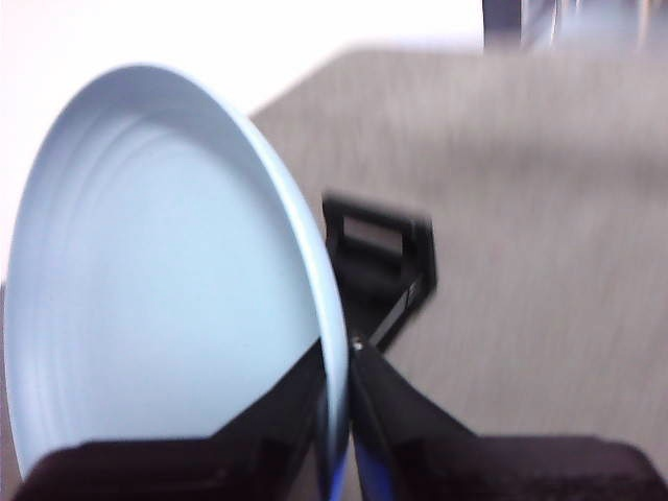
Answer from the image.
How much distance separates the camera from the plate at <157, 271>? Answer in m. Estimated at 0.191 metres.
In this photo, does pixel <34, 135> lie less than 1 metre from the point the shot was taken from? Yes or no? yes
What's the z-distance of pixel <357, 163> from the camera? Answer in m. It's roughly 0.683 metres from the lens.
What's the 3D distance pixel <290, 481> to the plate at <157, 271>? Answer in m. Around 0.137 metres, point to point.
